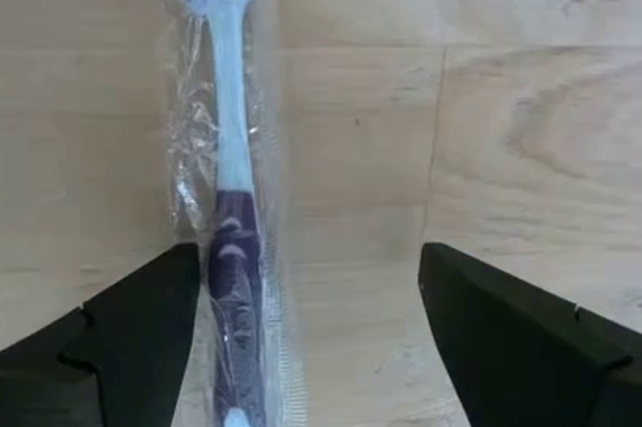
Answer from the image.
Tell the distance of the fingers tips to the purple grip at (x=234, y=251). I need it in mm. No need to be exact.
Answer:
roughly 19 mm
